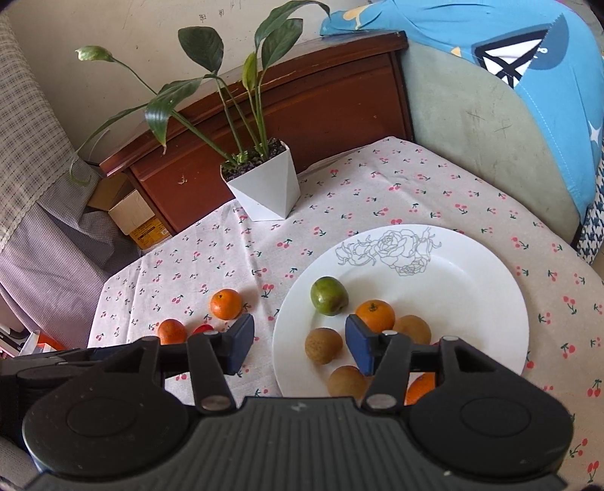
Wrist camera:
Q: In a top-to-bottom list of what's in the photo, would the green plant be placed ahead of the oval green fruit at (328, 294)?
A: yes
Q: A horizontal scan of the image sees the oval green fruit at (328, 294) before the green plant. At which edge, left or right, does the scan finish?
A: left
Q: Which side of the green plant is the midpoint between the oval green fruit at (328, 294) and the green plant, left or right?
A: right
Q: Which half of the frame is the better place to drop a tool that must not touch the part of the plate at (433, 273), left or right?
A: left
